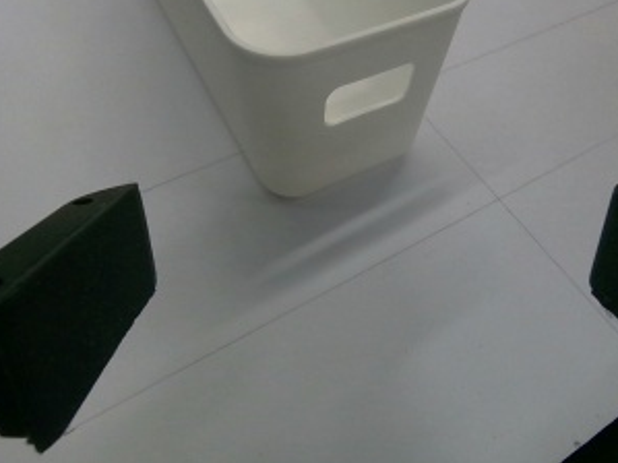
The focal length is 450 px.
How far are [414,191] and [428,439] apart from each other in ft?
0.391

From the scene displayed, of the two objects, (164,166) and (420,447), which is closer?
(420,447)

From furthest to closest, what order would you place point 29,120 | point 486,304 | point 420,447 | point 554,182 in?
point 29,120, point 554,182, point 486,304, point 420,447

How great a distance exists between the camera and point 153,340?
19.4 centimetres

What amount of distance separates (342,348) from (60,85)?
221 mm

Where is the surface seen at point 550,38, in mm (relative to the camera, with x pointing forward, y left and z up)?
(293, -164, 132)

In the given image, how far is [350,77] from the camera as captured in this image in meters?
0.163

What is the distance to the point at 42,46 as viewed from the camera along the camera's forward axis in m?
0.288

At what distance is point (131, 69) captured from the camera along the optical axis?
10.94 inches

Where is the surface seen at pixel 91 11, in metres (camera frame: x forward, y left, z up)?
(0.305, 0.141, 0.144)

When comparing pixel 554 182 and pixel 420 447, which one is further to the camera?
pixel 554 182

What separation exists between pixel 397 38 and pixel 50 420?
148 millimetres

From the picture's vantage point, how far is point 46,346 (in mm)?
65

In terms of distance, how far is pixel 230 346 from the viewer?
0.630 feet

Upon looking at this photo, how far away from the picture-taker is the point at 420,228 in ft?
0.722

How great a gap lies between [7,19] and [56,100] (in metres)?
0.086

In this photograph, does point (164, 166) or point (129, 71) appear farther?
point (129, 71)

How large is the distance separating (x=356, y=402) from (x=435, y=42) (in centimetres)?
14.5

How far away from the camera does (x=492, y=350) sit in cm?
18.8

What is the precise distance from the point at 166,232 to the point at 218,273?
3.4cm

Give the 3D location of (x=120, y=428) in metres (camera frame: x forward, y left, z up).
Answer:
(0.176, 0.072, -0.076)

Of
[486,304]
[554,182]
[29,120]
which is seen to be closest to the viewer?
[486,304]

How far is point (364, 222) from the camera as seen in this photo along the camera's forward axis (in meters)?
0.222
